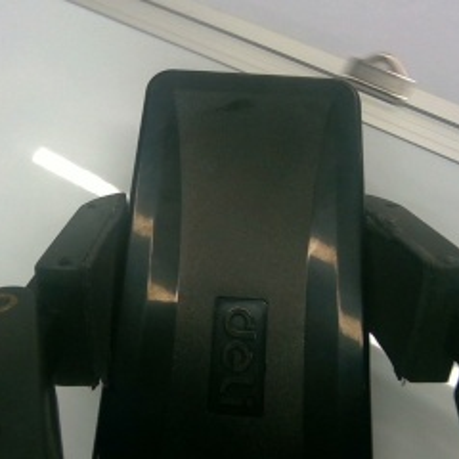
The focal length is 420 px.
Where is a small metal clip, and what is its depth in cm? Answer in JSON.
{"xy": [379, 75], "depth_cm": 12.4}
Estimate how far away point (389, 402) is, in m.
0.103
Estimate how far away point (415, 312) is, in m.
0.069
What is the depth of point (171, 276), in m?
0.078
